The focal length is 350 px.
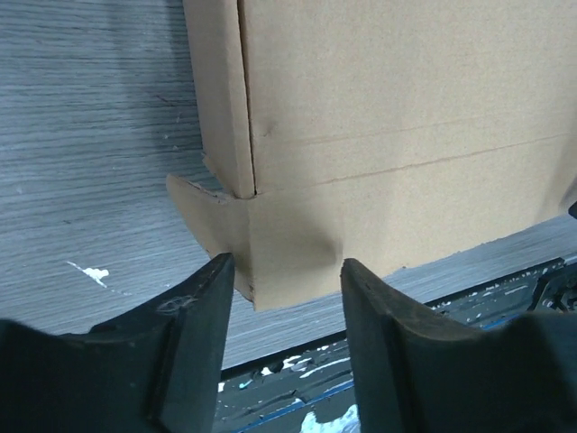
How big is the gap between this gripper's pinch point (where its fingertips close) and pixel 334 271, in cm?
2.3

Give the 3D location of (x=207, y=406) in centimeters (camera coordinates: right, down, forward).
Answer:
(-2.4, 5.5, 10.3)

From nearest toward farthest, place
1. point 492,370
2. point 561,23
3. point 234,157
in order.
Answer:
point 492,370, point 234,157, point 561,23

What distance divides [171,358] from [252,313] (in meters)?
0.169

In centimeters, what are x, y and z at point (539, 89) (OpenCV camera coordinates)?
(11.2, -5.7, 15.6)

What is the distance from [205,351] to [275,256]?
0.150ft

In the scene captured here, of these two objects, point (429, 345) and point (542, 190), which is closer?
point (429, 345)

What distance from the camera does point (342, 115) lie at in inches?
4.73

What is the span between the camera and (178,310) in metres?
0.086

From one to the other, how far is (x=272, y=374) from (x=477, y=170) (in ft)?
0.680

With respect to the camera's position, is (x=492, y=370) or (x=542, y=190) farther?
(x=542, y=190)

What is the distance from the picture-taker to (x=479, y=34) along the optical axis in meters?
0.129

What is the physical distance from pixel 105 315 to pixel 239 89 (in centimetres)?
15.1

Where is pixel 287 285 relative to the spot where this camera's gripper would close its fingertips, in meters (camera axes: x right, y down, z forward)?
(0.001, 0.010, -0.007)

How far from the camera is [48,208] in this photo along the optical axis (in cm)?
15.5

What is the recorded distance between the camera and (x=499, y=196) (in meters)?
0.180

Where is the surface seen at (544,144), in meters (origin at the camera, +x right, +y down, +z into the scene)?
(0.128, -0.037, 0.174)

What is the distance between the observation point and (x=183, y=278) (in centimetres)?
20.1

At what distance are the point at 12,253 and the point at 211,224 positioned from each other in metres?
0.094

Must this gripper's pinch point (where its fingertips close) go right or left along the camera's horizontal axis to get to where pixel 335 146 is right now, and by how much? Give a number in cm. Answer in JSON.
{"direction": "right", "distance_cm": 1.9}

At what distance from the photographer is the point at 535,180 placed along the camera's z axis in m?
0.186

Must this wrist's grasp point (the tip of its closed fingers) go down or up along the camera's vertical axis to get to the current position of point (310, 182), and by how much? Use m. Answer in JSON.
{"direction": "up", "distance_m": 0.030}

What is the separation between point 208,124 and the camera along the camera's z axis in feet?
0.469

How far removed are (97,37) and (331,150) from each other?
102mm

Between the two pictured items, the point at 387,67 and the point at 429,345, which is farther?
the point at 387,67

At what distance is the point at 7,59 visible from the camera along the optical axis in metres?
0.128

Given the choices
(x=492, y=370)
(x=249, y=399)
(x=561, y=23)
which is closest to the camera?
(x=492, y=370)
